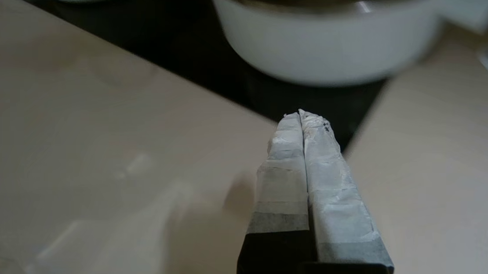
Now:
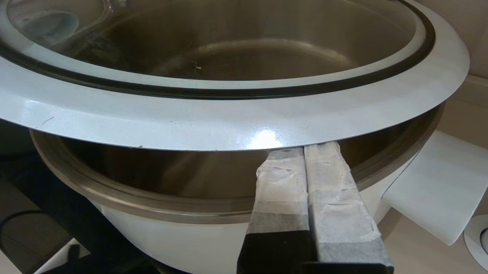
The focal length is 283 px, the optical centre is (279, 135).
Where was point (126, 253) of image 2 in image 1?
[252, 77]
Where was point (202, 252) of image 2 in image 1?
[316, 48]
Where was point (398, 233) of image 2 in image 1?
[433, 60]
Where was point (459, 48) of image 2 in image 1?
out of view
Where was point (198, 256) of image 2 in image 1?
[312, 54]
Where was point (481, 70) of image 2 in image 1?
out of view
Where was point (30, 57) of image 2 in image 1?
out of view
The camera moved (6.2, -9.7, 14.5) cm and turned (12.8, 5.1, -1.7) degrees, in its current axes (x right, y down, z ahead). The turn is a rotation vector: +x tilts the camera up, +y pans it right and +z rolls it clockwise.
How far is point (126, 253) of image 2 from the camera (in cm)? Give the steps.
In image 1: (252, 77)
Lens distortion: small
Corrected for the turn = (252, 77) rotated by (-12.8, -5.1, 1.7) degrees = (228, 140)
Disparity in y = 140 − 253 = -113 px
Pixels from centre = 140 − 135 = 5 px
Depth = (focal length × move down − pixels from centre × move ahead) ÷ disparity = (283 × (-9.7) − 5 × 14.5) ÷ (-113) = (-2745.1 − 72.5) ÷ (-113) = -2817.6 ÷ (-113) = 24.9 cm
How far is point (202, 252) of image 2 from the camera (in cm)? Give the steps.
In image 1: (316, 48)
Lens distortion: small
Corrected for the turn = (316, 48) rotated by (-12.8, -5.1, 1.7) degrees = (291, 115)
Disparity in y = 115 − 252 = -137 px
Pixels from centre = 115 − 135 = -20 px
Depth = (focal length × move down − pixels from centre × move ahead) ÷ disparity = (283 × (-9.7) − (-20) × 14.5) ÷ (-137) = (-2745.1 − (-290)) ÷ (-137) = -2455.1 ÷ (-137) = 17.9 cm
